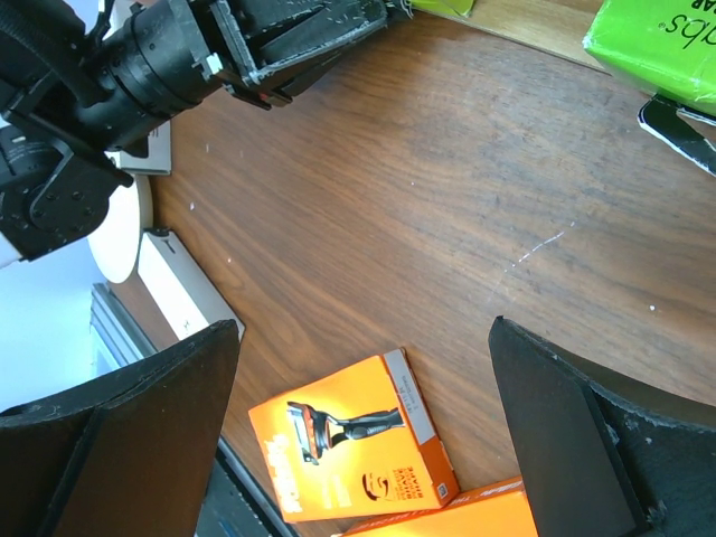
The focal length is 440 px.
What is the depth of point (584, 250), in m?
0.215
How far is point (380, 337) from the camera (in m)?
0.311
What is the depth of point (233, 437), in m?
0.467
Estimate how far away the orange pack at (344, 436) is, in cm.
29.9
